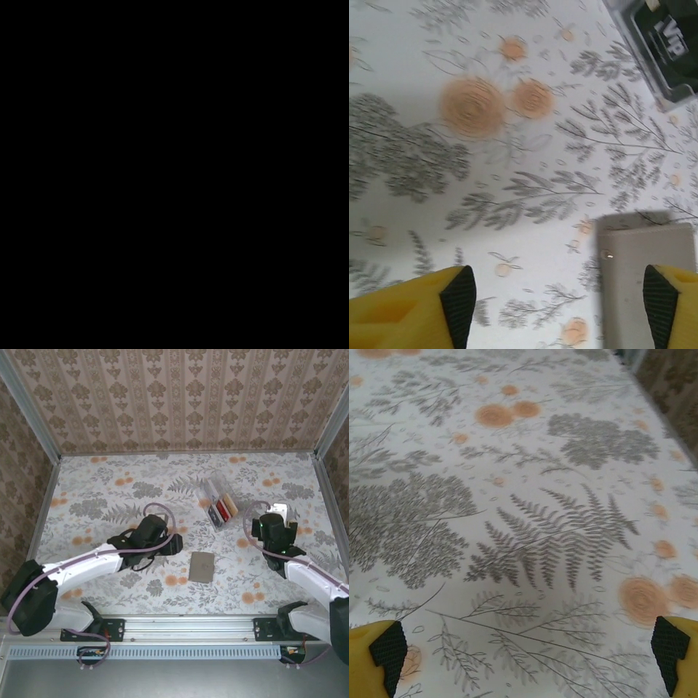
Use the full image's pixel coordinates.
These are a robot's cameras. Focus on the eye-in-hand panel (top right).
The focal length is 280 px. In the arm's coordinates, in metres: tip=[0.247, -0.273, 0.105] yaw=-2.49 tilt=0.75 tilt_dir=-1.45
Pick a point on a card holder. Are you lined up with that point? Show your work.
Card holder: at (631, 298)
Spot straight below the gripper: (496, 255)
Offset right in the picture ≈ 0.094 m
Offset up in the picture ≈ -0.034 m
Picture right, in the arm's axes = (cos(yaw), sin(yaw)) = (cos(-2.49), sin(-2.49)) = (-0.795, -0.606)
Picture up, in the arm's axes = (-sin(yaw), cos(yaw)) = (0.606, -0.795)
Move = offset right · picture right + offset up · picture up = 0.094 · (-0.795, -0.606) + (-0.034) · (0.606, -0.795) = (-0.095, -0.030) m
Target = tip + move = (0.247, -0.273) + (-0.095, -0.030) = (0.152, -0.303) m
Length of the move = √((-0.095)² + (-0.030)²) = 0.100 m
Lined up (within 0.02 m)? 0.100 ≥ 0.02, so no
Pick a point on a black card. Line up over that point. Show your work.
Black card: at (678, 40)
Spot straight below the gripper: (496, 255)
Offset right in the picture ≈ 0.130 m
Offset up in the picture ≈ 0.159 m
Picture right, in the arm's axes = (cos(yaw), sin(yaw)) = (cos(-2.49), sin(-2.49)) = (-0.795, -0.606)
Picture up, in the arm's axes = (-sin(yaw), cos(yaw)) = (0.606, -0.795)
Move = offset right · picture right + offset up · picture up = 0.130 · (-0.795, -0.606) + 0.159 · (0.606, -0.795) = (-0.007, -0.205) m
Target = tip + move = (0.247, -0.273) + (-0.007, -0.205) = (0.240, -0.478) m
Length of the move = √((-0.007)² + (-0.205)²) = 0.205 m
Lined up before moving (within 0.02 m)? 0.205 ≥ 0.02, so no
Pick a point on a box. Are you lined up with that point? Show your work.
Box: at (682, 91)
Spot straight below the gripper: (496, 255)
Offset right in the picture ≈ 0.146 m
Offset up in the picture ≈ 0.125 m
Picture right, in the arm's axes = (cos(yaw), sin(yaw)) = (cos(-2.49), sin(-2.49)) = (-0.795, -0.606)
Picture up, in the arm's axes = (-sin(yaw), cos(yaw)) = (0.606, -0.795)
Move = offset right · picture right + offset up · picture up = 0.146 · (-0.795, -0.606) + 0.125 · (0.606, -0.795) = (-0.040, -0.188) m
Target = tip + move = (0.247, -0.273) + (-0.040, -0.188) = (0.207, -0.461) m
Length of the move = √((-0.040)² + (-0.188)²) = 0.192 m
Lined up (within 0.02 m)? 0.192 ≥ 0.02, so no
